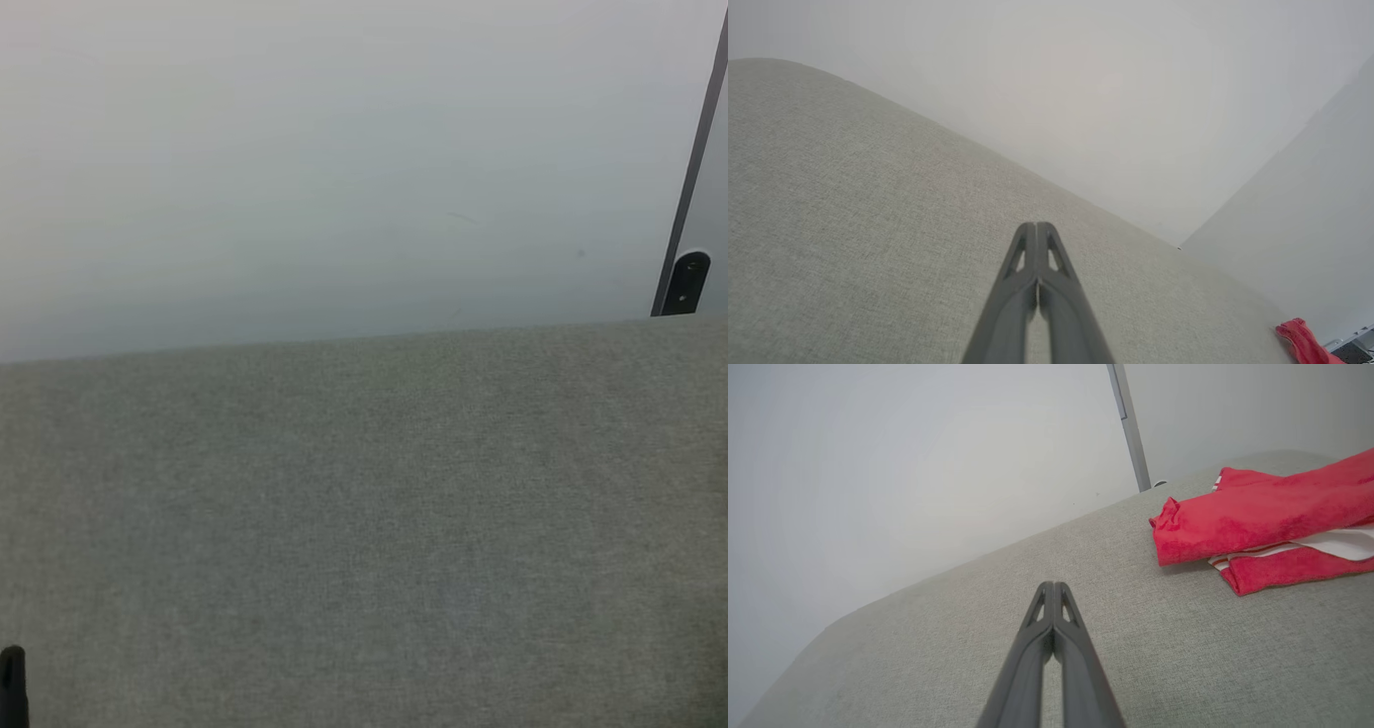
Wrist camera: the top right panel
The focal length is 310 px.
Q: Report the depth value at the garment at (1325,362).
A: The z-distance from the camera to the garment at (1325,362) is 393mm.
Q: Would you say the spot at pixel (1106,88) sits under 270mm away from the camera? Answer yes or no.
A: No
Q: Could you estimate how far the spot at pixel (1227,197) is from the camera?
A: The spot at pixel (1227,197) lies at roughly 758mm from the camera.
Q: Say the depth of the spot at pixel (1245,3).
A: The estimated depth of the spot at pixel (1245,3) from the camera is 535mm.
